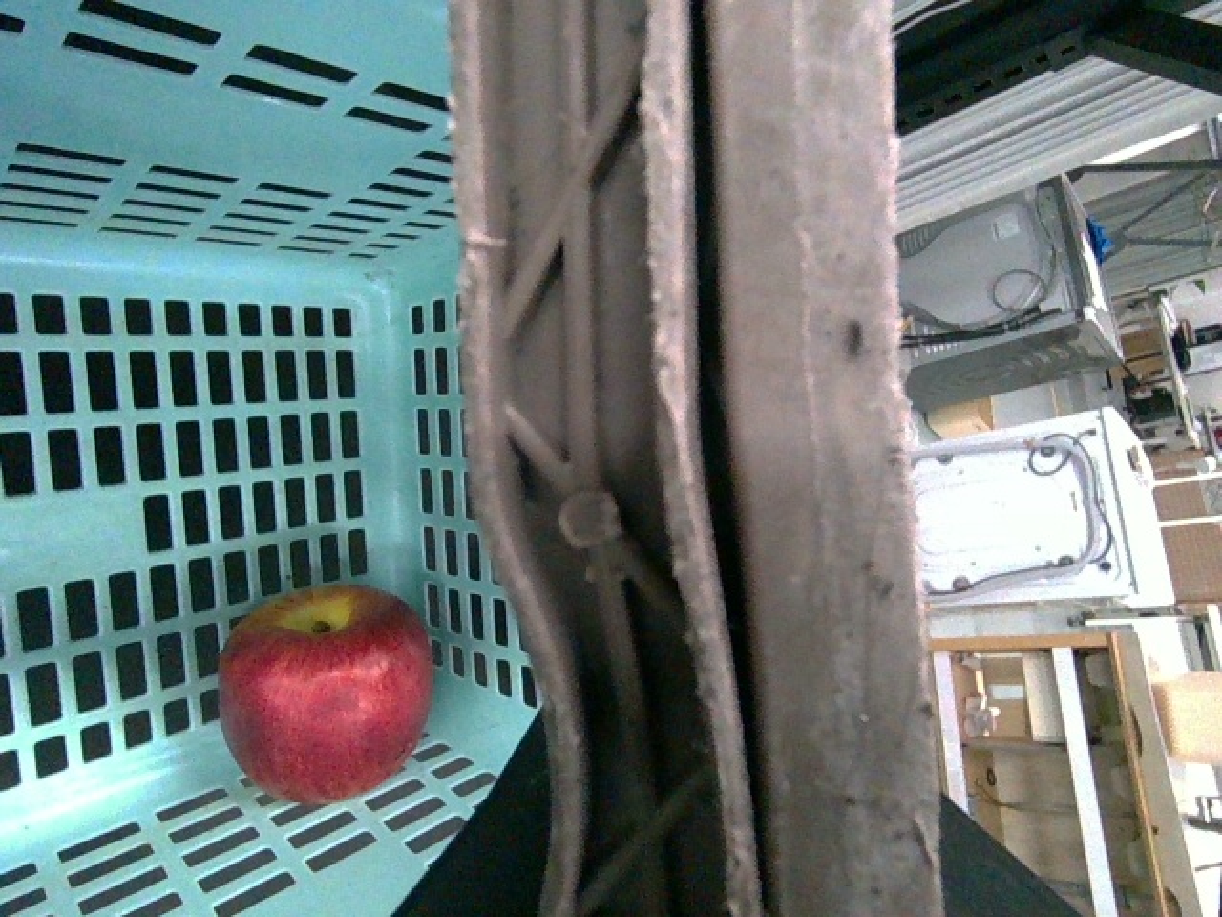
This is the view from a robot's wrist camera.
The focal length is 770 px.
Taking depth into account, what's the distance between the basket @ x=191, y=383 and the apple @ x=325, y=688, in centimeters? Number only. 13.0
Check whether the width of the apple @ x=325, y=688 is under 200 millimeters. yes
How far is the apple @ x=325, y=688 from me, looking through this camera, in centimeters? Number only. 26.3
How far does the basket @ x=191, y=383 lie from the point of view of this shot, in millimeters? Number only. 294
